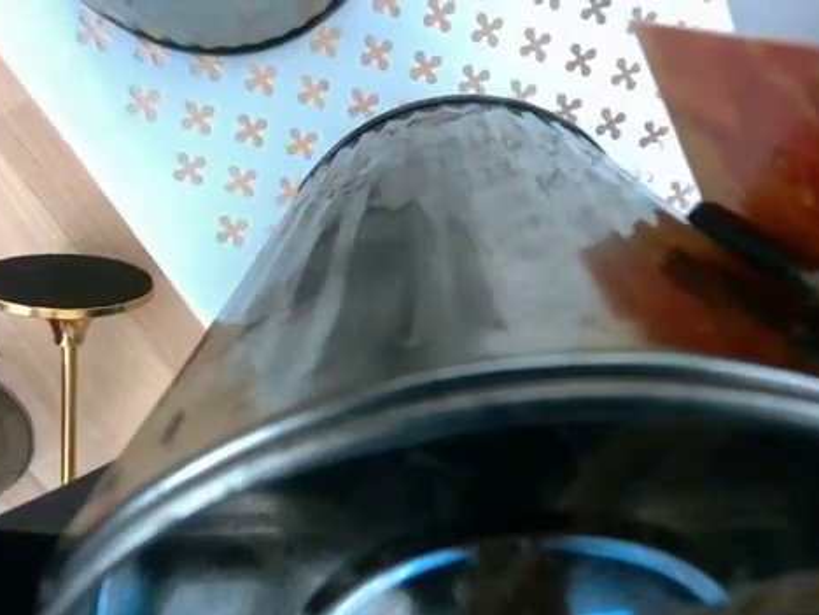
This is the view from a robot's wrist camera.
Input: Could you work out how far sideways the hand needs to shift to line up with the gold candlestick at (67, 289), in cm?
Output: 15.7cm to the left.
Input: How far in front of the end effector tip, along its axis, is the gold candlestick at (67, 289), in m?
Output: Around 0.126m.
